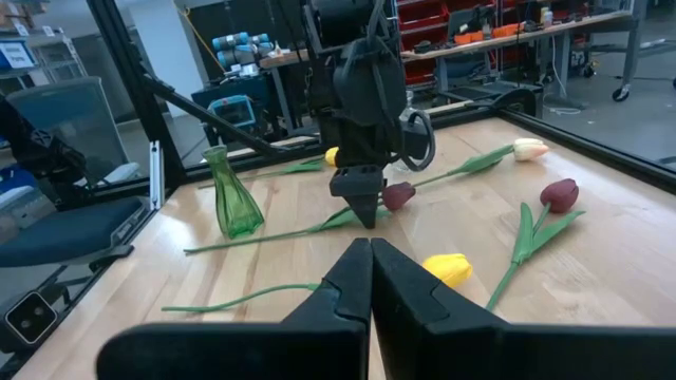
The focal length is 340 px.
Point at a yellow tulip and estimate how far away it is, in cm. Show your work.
Position in the image: (449, 267)
Opposite edges: (436, 255), (466, 278)
Size in the image = sqrt((466 - 436)**2 + (278 - 255)**2) = 38 px
Physical size ~ 3.2 cm
Depth = focal length * physical size / size in the image = 340 * 3.2 / 38 = 28.6 cm
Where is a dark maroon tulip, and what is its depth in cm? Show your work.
Position in the image: (560, 193)
Opposite edges: (550, 205), (574, 181)
Size in the image = sqrt((574 - 550)**2 + (205 - 181)**2) = 34 px
Physical size ~ 4.1 cm
Depth = focal length * physical size / size in the image = 340 * 4.1 / 34 = 41.0 cm
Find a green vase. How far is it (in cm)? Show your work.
Position in the image: (238, 212)
Opposite edges: (205, 151), (247, 233)
Size in the image = sqrt((247 - 205)**2 + (233 - 151)**2) = 92 px
Physical size ~ 13.1 cm
Depth = focal length * physical size / size in the image = 340 * 13.1 / 92 = 48.4 cm
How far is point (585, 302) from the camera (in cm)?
28.0
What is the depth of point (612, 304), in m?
0.273
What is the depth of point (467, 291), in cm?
31.7
